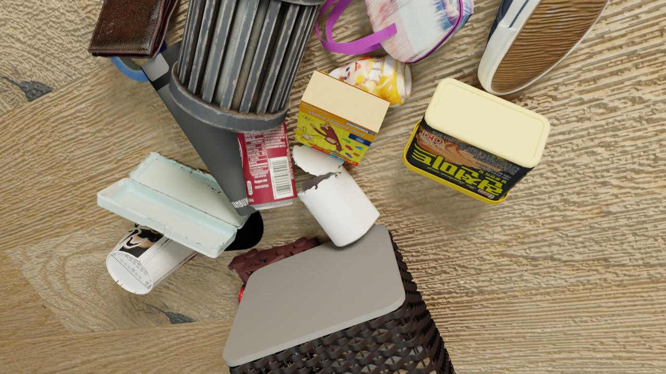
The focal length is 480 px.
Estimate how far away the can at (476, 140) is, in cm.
53.1
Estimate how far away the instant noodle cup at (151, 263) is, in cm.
79.6
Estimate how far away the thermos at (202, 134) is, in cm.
65.3
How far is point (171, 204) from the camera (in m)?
0.69
